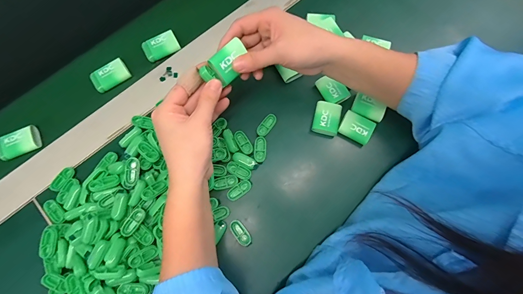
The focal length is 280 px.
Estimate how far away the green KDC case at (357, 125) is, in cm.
37.6
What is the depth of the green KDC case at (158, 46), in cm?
41.1
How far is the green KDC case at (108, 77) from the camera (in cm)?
40.2
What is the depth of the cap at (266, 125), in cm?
38.1
